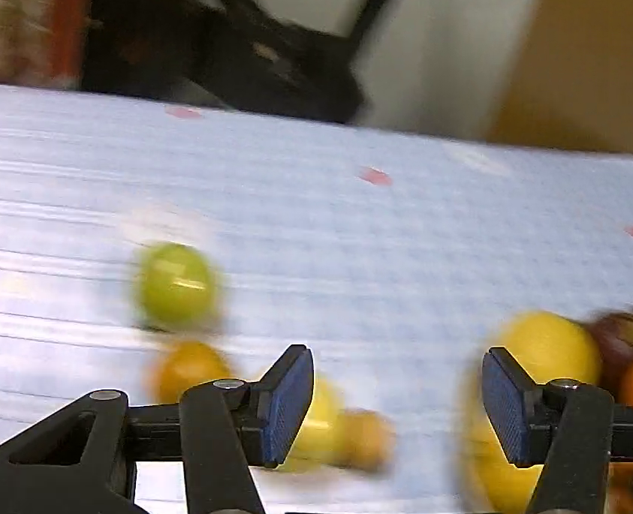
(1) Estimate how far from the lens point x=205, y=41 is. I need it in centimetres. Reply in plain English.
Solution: It's 112.3 centimeters away.
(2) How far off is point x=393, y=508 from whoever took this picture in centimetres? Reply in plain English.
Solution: It's roughly 23.7 centimeters from the lens.
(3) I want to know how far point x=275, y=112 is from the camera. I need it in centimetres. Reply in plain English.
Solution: Estimated at 115.2 centimeters.
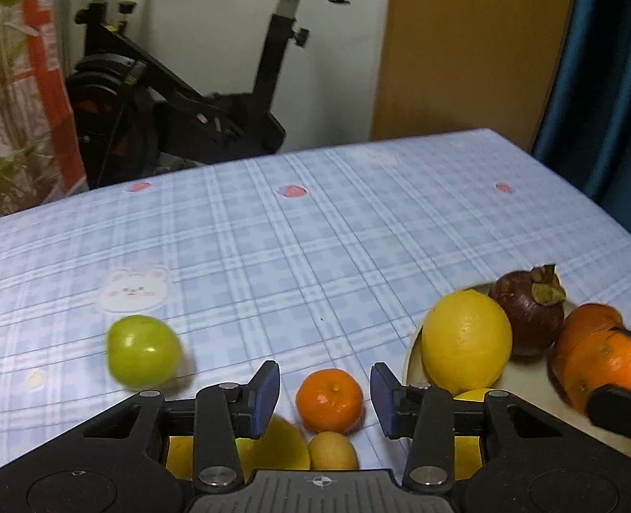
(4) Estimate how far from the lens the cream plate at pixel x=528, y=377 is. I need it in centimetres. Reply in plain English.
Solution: It's 20.6 centimeters away.
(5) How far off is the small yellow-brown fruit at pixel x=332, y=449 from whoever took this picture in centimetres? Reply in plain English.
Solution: It's roughly 15.5 centimeters from the lens.
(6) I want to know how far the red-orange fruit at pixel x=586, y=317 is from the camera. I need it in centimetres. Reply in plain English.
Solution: Estimated at 18.6 centimeters.
